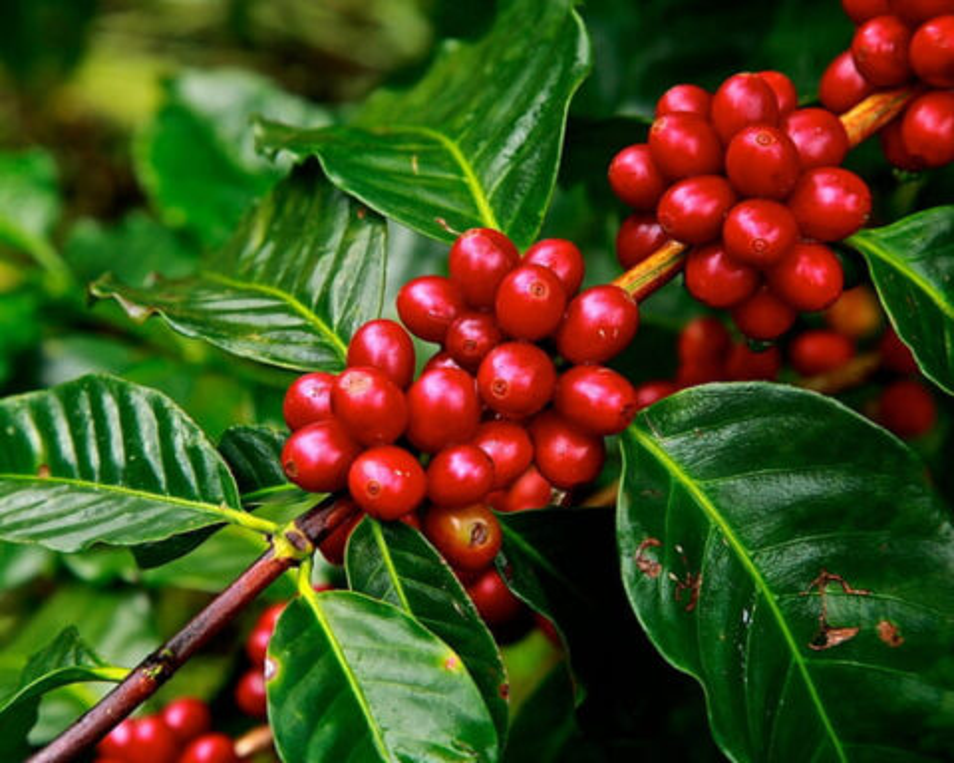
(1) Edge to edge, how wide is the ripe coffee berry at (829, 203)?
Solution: 0.013 m.
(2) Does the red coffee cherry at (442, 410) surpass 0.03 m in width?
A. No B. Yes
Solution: A.
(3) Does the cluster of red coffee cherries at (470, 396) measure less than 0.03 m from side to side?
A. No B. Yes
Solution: A.
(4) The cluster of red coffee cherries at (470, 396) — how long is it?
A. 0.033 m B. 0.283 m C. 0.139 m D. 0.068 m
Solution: D.
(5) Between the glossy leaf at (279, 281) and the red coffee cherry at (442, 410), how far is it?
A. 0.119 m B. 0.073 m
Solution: B.
